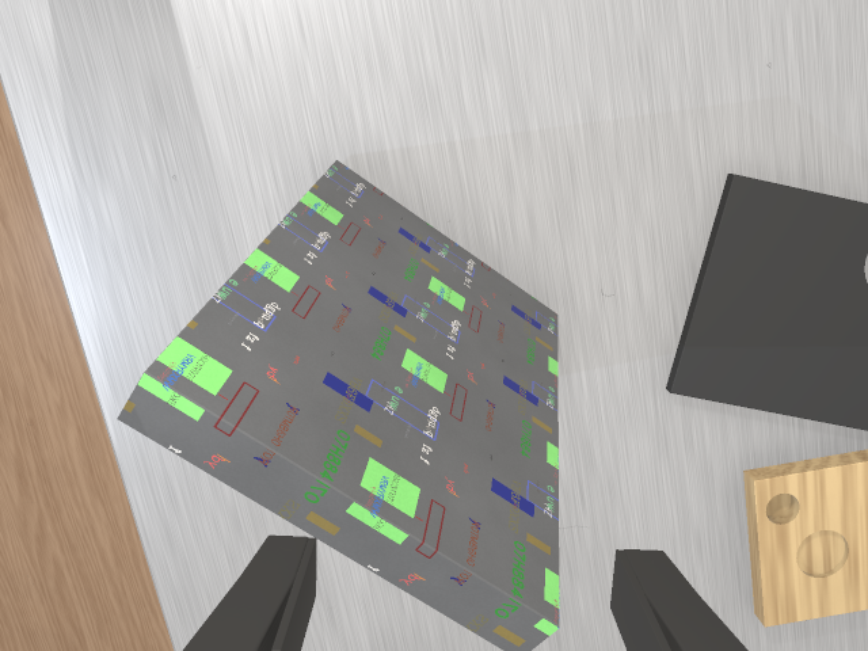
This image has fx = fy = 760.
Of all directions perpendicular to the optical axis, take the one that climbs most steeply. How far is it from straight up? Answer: Roughly 76°
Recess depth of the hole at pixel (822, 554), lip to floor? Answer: Roughly 0.4 cm
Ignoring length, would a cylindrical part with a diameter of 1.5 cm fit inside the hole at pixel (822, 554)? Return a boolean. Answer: True
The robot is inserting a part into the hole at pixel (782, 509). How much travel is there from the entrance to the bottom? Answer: Roughly 1.0 cm
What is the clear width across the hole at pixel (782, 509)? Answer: Roughly 2.0 cm
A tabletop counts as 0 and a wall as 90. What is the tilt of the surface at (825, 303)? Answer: Roughly 0°
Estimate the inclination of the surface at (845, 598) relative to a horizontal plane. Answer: Roughly 0°
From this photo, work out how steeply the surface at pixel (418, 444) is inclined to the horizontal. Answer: Roughly 72°
